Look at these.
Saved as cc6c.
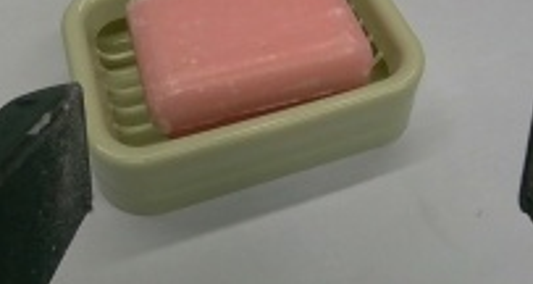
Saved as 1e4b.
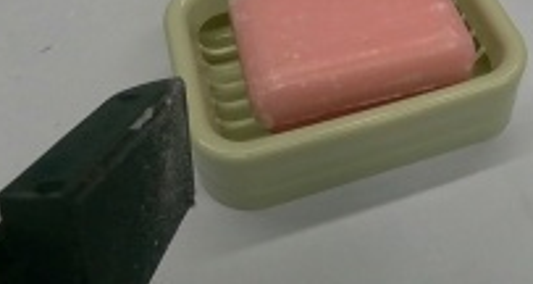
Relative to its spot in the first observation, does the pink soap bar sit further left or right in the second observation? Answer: right
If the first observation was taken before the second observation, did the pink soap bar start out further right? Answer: no
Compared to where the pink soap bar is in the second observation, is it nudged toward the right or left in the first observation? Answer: left
